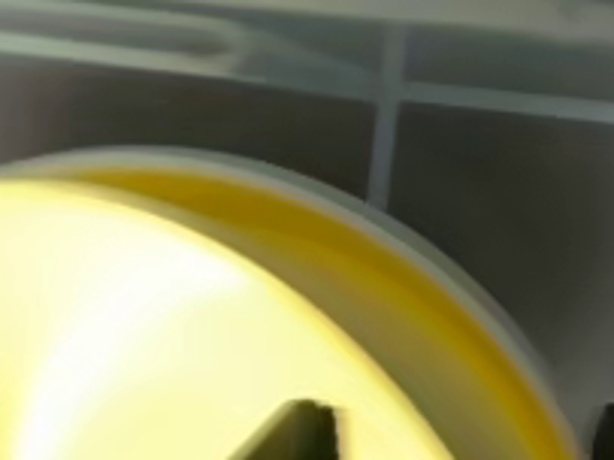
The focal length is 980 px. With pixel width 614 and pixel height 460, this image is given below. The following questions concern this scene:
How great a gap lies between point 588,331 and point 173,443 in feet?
0.28

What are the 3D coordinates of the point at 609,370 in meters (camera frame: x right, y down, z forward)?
(0.056, 0.026, 0.180)

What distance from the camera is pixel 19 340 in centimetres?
12.4

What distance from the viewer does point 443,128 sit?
0.18m

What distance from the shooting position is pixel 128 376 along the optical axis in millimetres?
126

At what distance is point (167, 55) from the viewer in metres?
0.18

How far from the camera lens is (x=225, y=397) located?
123 millimetres

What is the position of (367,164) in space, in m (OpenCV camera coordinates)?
(0.011, -0.012, 0.181)

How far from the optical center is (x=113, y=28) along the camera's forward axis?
0.18 metres

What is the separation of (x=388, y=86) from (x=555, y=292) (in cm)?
4.9

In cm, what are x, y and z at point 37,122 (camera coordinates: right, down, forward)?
(-4.9, -2.0, 18.8)

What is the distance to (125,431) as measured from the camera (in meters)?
0.13

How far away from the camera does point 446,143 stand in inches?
7.00

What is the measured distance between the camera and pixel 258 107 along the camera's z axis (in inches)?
7.18
